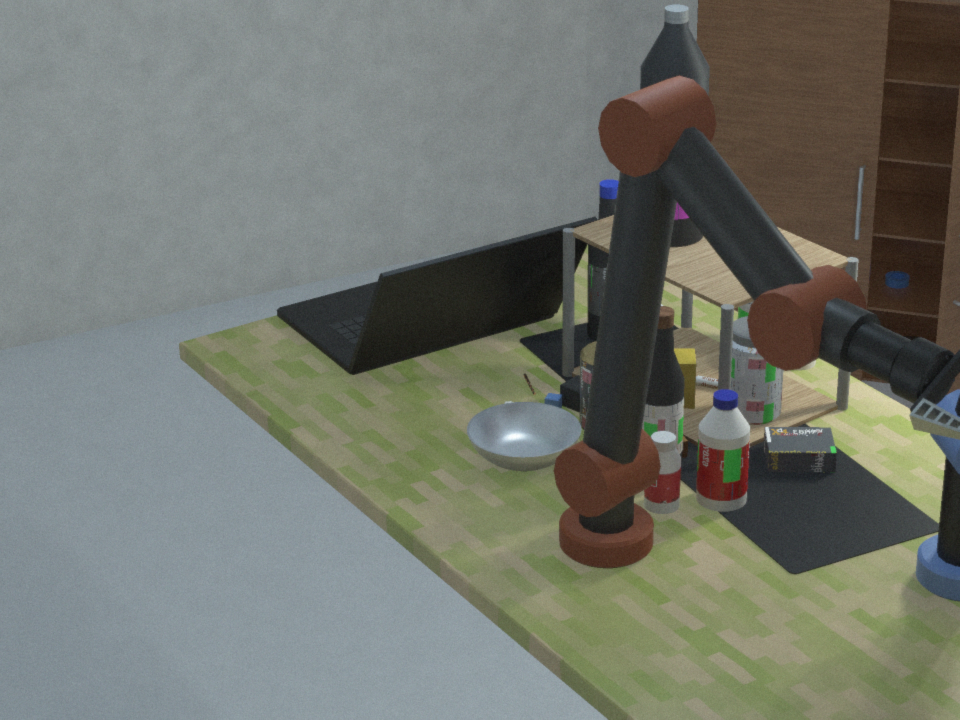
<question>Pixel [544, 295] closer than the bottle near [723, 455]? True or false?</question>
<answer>False</answer>
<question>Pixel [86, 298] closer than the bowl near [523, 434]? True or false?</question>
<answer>False</answer>
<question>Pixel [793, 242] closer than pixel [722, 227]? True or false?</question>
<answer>False</answer>
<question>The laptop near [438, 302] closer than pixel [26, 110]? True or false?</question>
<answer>True</answer>
